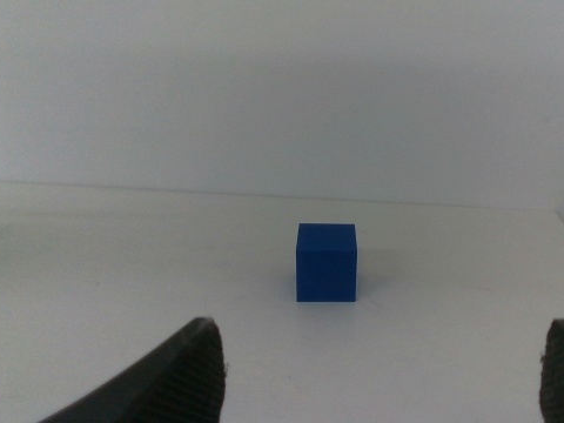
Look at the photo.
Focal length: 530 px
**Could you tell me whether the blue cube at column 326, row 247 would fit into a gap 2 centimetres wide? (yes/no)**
no

